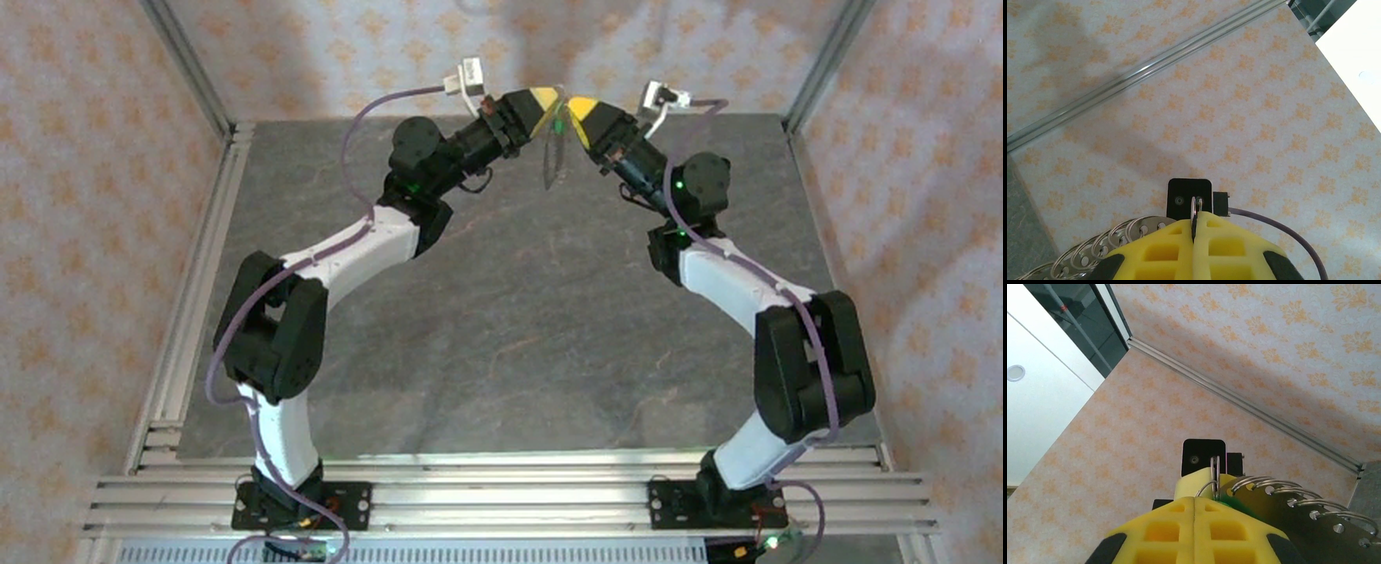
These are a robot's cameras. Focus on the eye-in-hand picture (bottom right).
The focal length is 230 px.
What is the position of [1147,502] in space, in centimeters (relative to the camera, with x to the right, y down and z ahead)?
(-16.2, 26.7, 75.5)

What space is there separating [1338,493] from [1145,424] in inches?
27.55

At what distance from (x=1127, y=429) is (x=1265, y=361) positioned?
0.526 m

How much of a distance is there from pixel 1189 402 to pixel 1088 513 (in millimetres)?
515

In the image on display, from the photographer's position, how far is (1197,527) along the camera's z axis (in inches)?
2.62

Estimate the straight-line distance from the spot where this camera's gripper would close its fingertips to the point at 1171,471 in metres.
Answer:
0.708

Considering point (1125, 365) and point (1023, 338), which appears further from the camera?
point (1023, 338)

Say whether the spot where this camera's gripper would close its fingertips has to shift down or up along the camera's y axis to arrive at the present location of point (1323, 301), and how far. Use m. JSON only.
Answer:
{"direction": "up", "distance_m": 0.234}

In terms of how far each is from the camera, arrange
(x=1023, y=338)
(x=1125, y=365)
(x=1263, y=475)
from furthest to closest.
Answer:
(x=1023, y=338) → (x=1125, y=365) → (x=1263, y=475)

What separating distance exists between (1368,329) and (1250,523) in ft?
1.450

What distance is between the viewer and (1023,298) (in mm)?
1517

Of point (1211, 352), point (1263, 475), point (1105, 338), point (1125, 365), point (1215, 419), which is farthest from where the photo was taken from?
point (1105, 338)

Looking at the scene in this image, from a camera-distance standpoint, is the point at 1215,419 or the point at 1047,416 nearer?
the point at 1215,419

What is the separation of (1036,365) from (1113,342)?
126.2cm

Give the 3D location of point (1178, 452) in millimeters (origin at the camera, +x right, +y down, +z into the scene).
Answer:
(-65, 106, 802)

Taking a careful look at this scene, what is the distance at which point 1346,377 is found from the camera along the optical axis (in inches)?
18.96

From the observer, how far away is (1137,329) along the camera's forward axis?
0.838 m

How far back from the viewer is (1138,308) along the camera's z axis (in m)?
0.715

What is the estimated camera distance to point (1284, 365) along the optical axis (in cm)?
55.7

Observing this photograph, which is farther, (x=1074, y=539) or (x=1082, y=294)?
(x=1082, y=294)

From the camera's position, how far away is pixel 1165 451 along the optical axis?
31.65 inches

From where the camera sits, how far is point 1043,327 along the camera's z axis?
1718 millimetres

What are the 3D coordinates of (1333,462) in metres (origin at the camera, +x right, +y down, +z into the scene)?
(0.469, 0.140, 0.776)

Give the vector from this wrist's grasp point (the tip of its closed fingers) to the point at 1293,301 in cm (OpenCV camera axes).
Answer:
(17.3, -25.0, 31.0)

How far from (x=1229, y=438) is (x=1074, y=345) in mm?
1877

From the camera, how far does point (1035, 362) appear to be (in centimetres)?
180.4

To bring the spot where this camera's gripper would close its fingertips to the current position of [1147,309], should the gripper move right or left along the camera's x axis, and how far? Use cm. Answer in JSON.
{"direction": "left", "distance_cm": 14.9}
